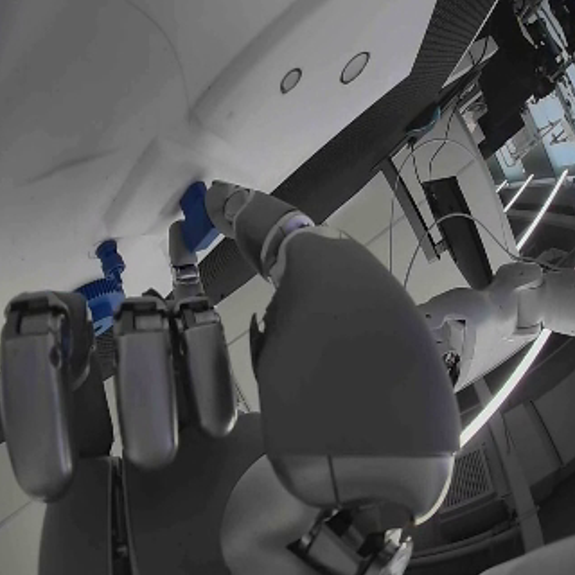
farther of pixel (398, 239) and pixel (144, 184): pixel (398, 239)
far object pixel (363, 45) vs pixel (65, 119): pixel (363, 45)
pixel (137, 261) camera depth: 165 millimeters
